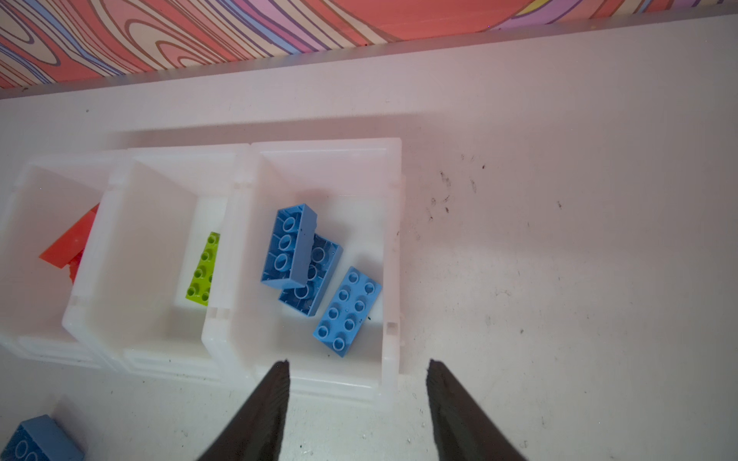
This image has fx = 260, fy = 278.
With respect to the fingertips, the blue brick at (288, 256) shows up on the left side of the frame.
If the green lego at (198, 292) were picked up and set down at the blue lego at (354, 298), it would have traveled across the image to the right.
